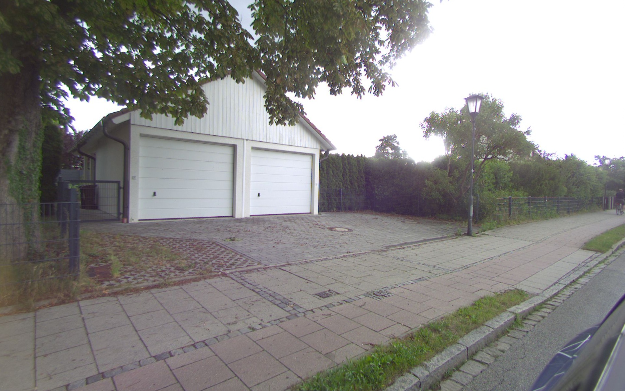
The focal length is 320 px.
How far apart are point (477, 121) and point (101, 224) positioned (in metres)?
12.3

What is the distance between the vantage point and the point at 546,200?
16.3 metres

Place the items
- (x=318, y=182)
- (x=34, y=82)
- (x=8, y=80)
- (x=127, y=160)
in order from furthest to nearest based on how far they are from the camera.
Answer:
(x=318, y=182) → (x=127, y=160) → (x=34, y=82) → (x=8, y=80)

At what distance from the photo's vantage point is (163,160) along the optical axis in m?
9.13

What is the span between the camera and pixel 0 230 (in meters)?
4.12

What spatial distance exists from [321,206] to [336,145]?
10.1ft

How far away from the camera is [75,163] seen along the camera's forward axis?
1127 inches

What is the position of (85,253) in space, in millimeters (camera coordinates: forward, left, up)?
(5067, 3500, -927)

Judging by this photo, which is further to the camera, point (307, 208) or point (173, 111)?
point (307, 208)

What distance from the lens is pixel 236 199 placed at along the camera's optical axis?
10.4m

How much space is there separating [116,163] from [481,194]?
1432 centimetres

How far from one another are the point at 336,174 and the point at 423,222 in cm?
472

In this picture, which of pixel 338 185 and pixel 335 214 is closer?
pixel 335 214

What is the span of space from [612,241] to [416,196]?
23.1 ft

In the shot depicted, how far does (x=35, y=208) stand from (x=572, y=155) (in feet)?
83.0

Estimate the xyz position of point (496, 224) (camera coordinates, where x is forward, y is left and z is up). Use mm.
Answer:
(11626, -6772, -1134)

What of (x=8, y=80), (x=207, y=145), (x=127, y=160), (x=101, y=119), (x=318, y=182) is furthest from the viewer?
(x=318, y=182)

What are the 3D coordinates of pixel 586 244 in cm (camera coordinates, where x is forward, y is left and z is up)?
(878, -757, -137)

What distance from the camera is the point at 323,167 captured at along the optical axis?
48.7 feet

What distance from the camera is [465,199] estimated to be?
13.9 m

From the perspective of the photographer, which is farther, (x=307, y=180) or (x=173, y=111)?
(x=307, y=180)

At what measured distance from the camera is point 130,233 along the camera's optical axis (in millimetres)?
6943

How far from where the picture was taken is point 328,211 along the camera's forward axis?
13662 mm
